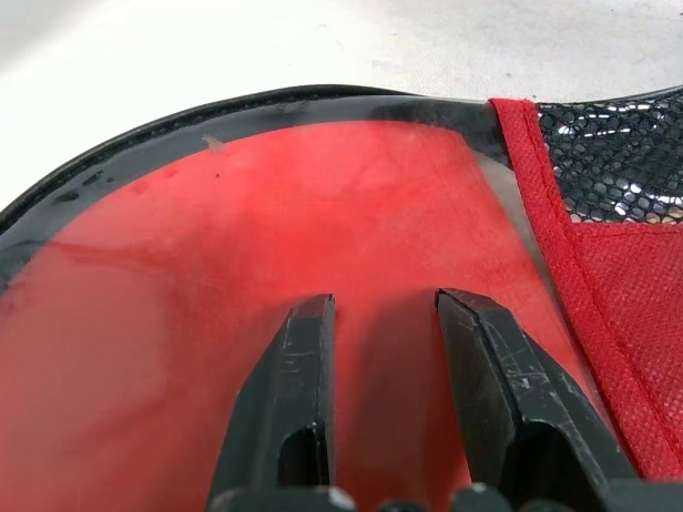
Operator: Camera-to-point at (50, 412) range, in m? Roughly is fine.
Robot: 0.10
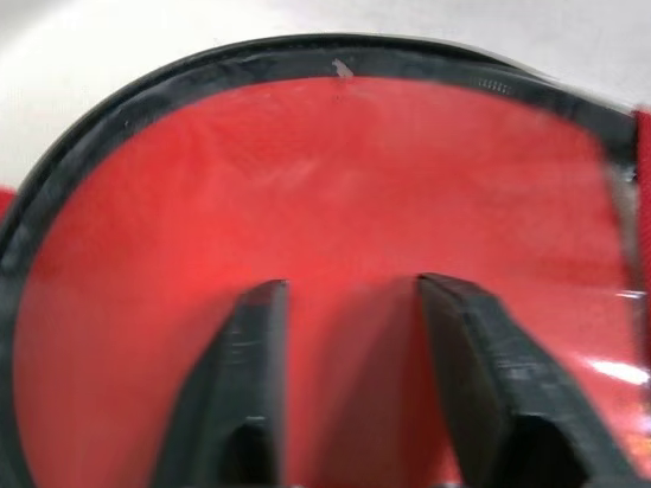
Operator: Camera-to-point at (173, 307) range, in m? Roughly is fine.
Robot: 0.09
